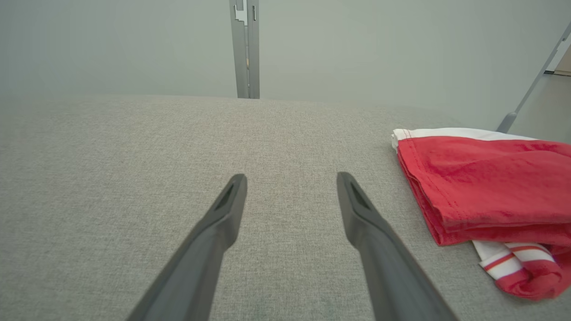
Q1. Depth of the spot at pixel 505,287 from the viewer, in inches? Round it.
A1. 7 inches.

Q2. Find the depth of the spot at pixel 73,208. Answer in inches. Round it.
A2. 8 inches.

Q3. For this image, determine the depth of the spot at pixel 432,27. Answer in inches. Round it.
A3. 25 inches.

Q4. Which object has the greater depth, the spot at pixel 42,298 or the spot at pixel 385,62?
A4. The spot at pixel 385,62.

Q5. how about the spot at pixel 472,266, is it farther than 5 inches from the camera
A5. Yes.

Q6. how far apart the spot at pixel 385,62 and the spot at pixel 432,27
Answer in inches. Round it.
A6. 6 inches.

